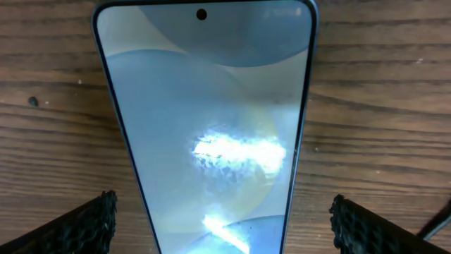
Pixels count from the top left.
Input: Figure out the distance from the fingertips to the phone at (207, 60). Roughly is fine.
Output: 59 mm
